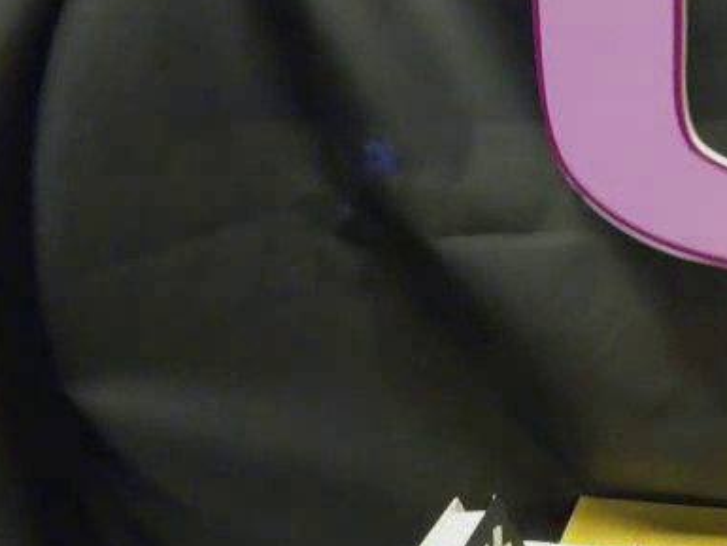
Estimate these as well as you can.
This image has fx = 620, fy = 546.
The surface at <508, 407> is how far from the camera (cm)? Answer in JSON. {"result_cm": 52.5}
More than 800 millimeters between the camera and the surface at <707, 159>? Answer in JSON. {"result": false}
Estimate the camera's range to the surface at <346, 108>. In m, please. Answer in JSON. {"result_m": 0.445}
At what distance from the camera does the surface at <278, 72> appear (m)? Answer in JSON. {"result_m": 0.440}
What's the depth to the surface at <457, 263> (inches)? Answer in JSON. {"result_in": 18.2}
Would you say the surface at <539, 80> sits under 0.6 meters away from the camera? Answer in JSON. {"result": true}
